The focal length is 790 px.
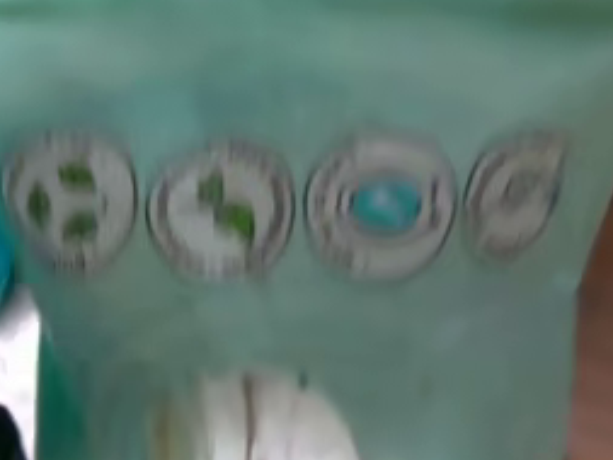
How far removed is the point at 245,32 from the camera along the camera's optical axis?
8.2 cm

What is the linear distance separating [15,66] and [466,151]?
4.8 cm

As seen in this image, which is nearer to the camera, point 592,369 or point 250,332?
point 250,332

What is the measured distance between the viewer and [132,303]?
3.46 inches

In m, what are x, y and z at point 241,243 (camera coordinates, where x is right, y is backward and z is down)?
(-0.007, -0.086, 0.001)

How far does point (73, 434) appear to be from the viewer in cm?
9.3

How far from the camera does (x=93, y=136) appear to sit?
0.274ft

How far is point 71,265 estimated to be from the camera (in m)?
0.087

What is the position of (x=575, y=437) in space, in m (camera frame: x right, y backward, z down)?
(0.042, -0.121, 0.032)

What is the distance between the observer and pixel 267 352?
0.089 m

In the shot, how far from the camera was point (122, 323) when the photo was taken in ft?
0.290

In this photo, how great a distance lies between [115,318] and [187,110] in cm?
2.4

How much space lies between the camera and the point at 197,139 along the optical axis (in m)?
0.083

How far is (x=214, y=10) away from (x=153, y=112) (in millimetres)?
12

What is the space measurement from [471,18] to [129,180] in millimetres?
40

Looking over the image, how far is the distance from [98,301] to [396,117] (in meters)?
0.038

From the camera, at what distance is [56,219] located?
0.086 metres

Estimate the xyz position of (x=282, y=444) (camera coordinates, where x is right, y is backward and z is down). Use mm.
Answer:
(-3, -90, 24)

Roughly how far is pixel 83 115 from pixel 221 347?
29 mm
